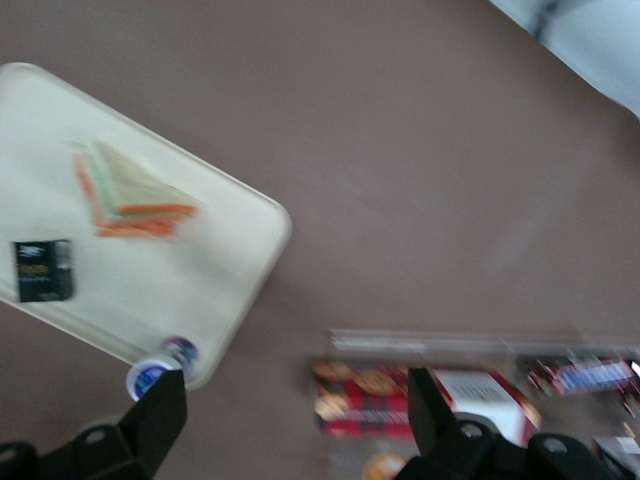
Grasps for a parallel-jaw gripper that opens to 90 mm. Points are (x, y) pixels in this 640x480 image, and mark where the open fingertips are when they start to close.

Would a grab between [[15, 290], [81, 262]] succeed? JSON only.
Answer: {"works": true}

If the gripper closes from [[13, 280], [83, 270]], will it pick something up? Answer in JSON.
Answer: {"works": true}

